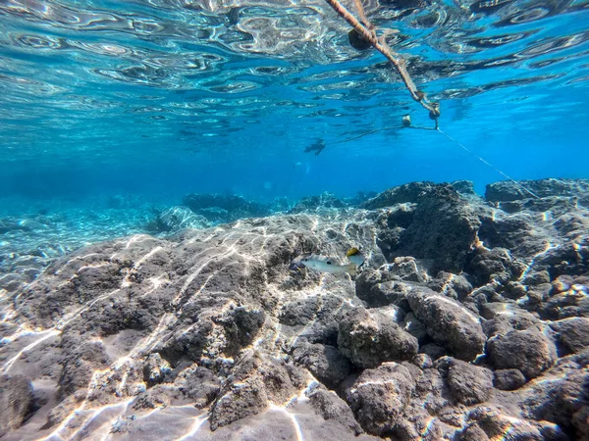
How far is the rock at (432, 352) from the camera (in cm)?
344.1
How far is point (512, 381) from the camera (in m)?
2.857
